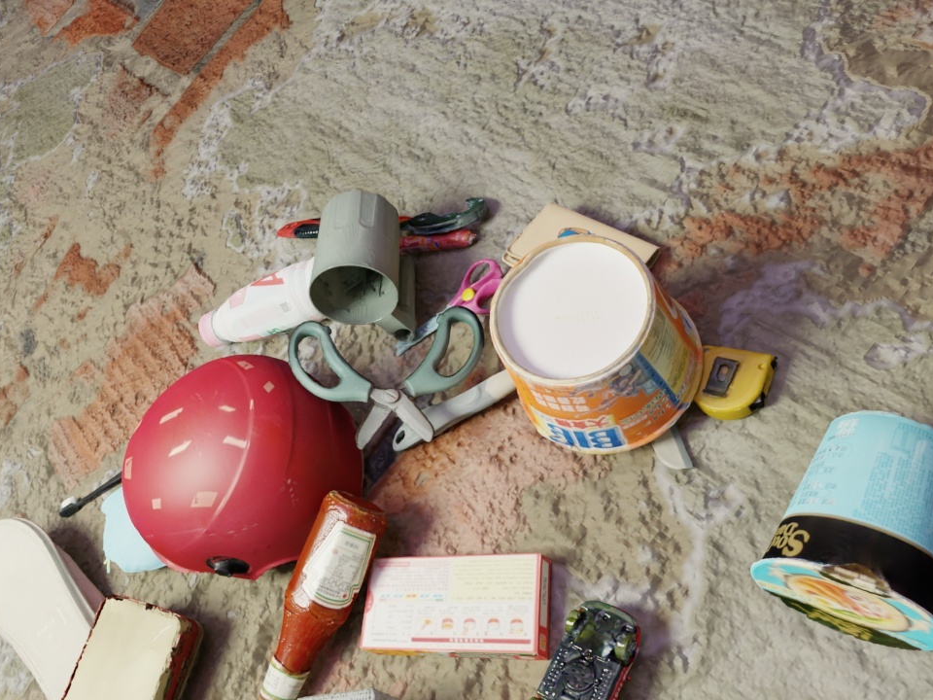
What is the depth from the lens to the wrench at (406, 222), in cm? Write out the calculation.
Edges: (278, 236), (487, 209)
Physical span across the line of sight ≈ 22.8 cm
Span in the image = √((487 − 278)² + (236 − 209)²) = 211 px
Focal length ≈ 890 px
Depth = focal length × physical span ÷ span in the image = 890 × 22.8 ÷ 211 = 96.2 cm
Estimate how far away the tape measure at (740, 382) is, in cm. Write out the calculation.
Edges: (702, 375), (770, 387)
Physical span across the line of sight ≈ 5.2 cm
Span in the image = √((770 − 702)² + (387 − 375)²) = 69 px
Depth = focal length × physical span ÷ span in the image = 890 × 5.2 ÷ 69 = 67.1 cm
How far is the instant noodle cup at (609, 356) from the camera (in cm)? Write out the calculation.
Edges: (595, 235), (595, 453)
Physical span across the line of sight ≈ 16.5 cm
Span in the image = 453 − 235 = 218 px
Depth = focal length × physical span ÷ span in the image = 890 × 16.5 ÷ 218 = 67.4 cm
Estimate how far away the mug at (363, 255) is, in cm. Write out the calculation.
Edges: (362, 190), (362, 324)
Physical span across the line of sight ≈ 13.0 cm
Span in the image = 324 − 190 = 134 px
Depth = focal length × physical span ÷ span in the image = 890 × 13.0 ÷ 134 = 86.3 cm
